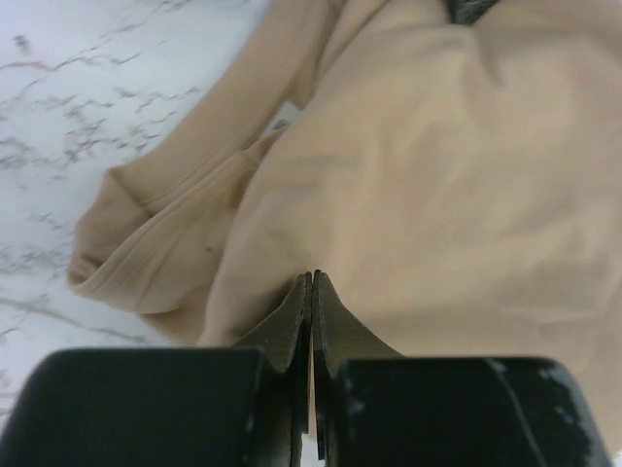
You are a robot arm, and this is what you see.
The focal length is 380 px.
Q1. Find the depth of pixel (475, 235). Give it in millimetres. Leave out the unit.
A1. 171

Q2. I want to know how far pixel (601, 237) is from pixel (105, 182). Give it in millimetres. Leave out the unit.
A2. 231

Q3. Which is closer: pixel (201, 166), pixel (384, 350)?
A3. pixel (384, 350)

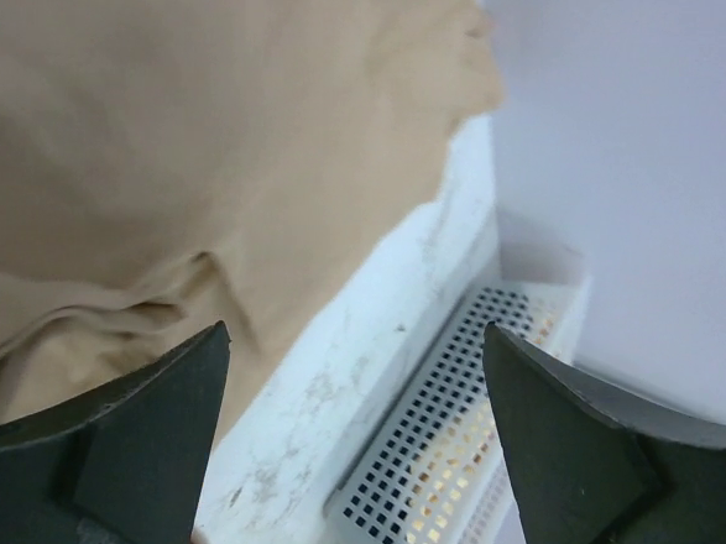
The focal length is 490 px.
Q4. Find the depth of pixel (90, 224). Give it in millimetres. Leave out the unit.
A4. 164

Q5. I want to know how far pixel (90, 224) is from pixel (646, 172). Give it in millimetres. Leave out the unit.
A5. 365

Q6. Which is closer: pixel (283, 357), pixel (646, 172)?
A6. pixel (283, 357)

